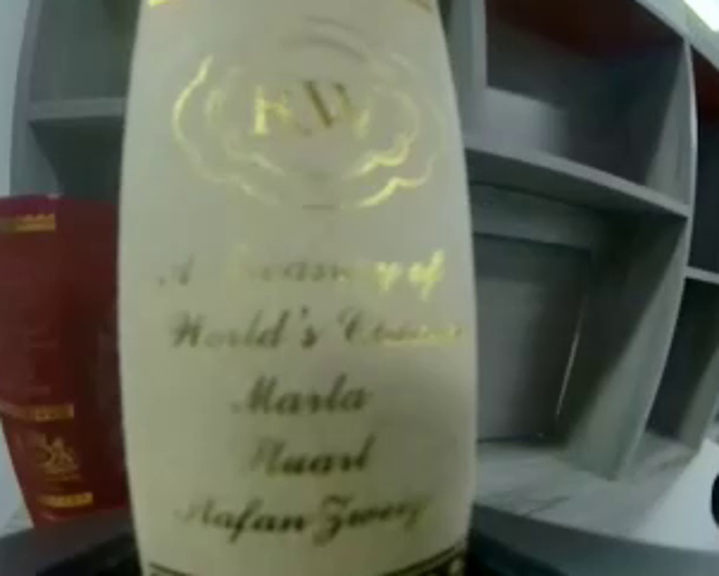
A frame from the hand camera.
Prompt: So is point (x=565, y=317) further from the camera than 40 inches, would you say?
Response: No.

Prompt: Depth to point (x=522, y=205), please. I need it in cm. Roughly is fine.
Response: 40 centimetres.

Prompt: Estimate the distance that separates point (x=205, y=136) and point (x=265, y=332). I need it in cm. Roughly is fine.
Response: 3 centimetres.

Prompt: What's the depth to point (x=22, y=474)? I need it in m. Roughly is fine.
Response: 0.13 metres.

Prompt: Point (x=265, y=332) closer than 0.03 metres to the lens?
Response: No.

